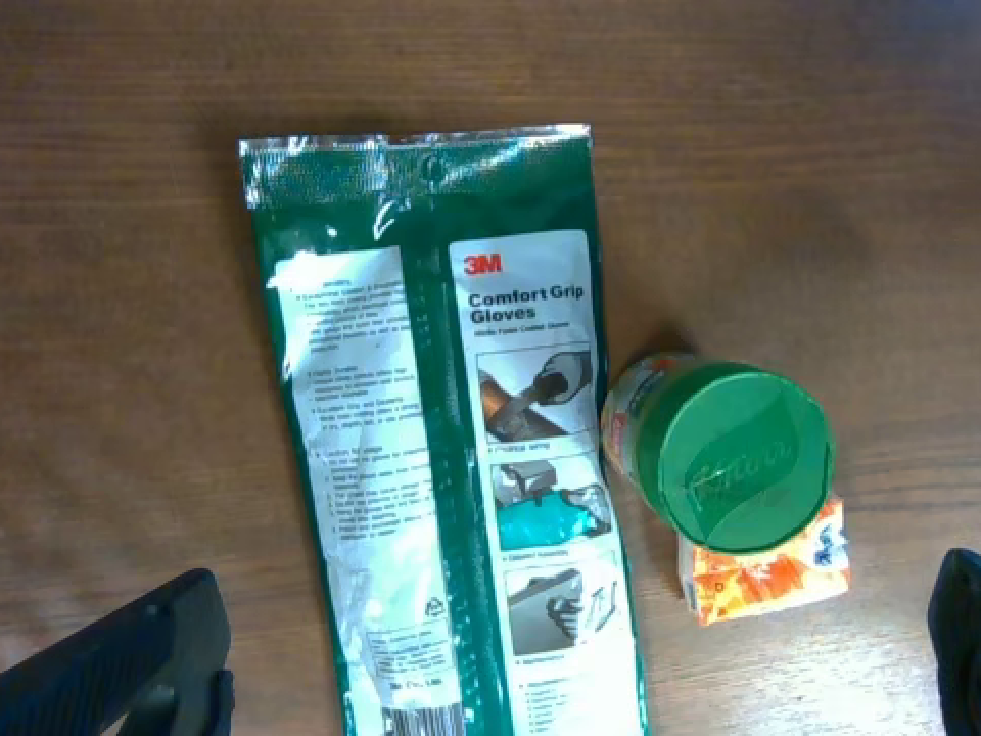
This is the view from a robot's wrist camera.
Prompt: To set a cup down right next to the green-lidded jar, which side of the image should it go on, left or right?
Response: right

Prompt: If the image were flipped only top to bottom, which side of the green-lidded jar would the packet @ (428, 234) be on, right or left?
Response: left

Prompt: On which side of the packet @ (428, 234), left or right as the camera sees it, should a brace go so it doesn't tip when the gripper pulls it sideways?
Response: right

